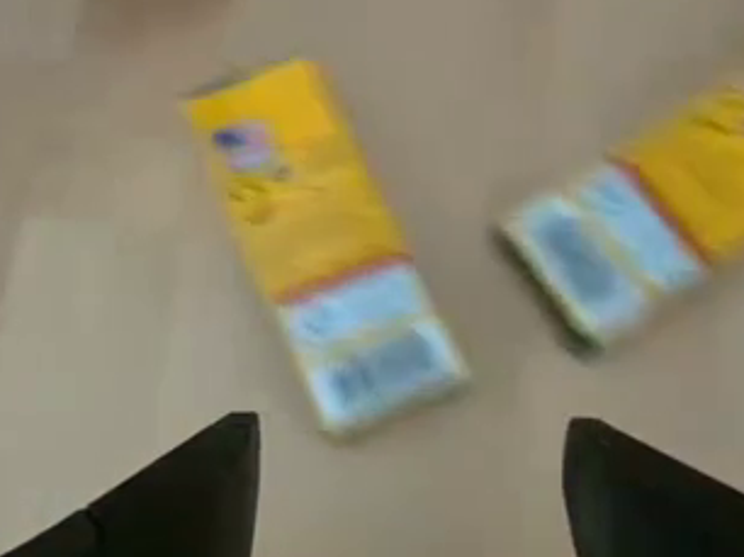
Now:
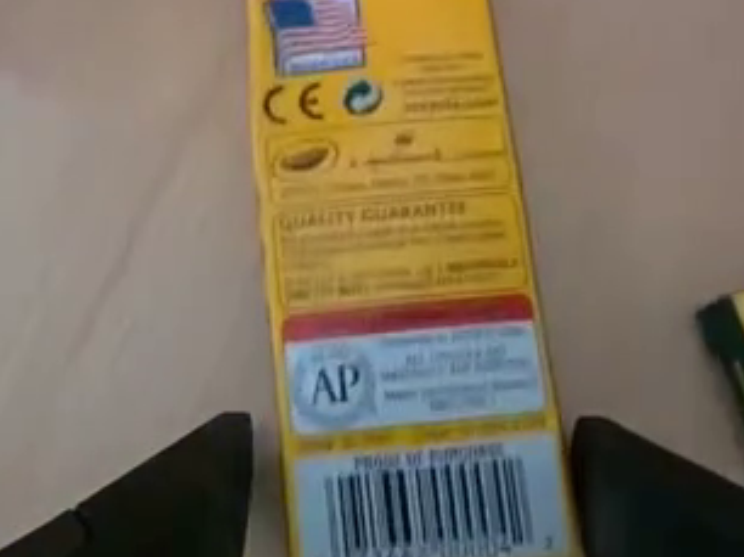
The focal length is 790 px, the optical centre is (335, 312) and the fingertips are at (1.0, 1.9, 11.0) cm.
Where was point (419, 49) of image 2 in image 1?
[303, 140]
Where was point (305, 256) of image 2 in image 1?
[274, 263]
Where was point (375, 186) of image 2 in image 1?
[303, 219]
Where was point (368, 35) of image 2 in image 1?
[274, 140]
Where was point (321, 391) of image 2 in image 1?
[308, 329]
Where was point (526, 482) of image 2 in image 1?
[430, 345]
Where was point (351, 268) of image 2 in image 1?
[302, 263]
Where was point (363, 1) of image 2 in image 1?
[265, 123]
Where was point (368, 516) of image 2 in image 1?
[350, 384]
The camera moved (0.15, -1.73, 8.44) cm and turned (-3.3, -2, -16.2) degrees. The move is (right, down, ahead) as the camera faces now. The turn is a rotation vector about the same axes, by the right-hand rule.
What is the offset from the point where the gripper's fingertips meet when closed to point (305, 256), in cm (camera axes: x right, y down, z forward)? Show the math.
In image 1: (274, 263)
Lens distortion: small
Corrected for the turn = (274, 263) rotated by (3.3, 2, 16.2) degrees = (324, 207)
Disparity in y = 207 - 256 = -49 px
Pixels from centre = 207 - 312 = -105 px
Depth = (focal length * move down - pixels from centre * move ahead) / disparity = (790 * (-1.73) - (-105) * 8.44) / (-49) = (-1366.7 - (-886.2)) / (-49) = -480.5 / (-49) = 9.8 cm
Right of the camera = (x - centre x) * depth / focal length = (305 - 335) * 9.8 / 790 = -0.4 cm
Down from the camera = (y - centre y) * depth / focal length = (256 - 312) * 9.8 / 790 = -0.7 cm
Offset = (right, down, depth) - fingertips = (-0.4, -0.7, 9.8) - (1.0, 1.9, 11.0) = (-1.4, -2.6, -1.2) cm
Would the fingertips close on that exact spot? no
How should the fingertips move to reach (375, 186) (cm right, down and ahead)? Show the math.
In image 1: (303, 219)
Lens distortion: small, but there's too little parallax to triangulate reliably
Depth by eye ≈ 11.0 cm
Right of the camera = (x - centre x) * depth / focal length = (375 - 335) * 11.0 / 790 = 0.6 cm
Down from the camera = (y - centre y) * depth / focal length = (186 - 312) * 11.0 / 790 = -1.8 cm
Offset = (right, down, depth) - fingertips = (0.6, -1.8, 11.0) - (1.0, 1.9, 11.0) = (-0.4, -3.7, 0.0) cm
Would the fingertips close on that exact spot? no
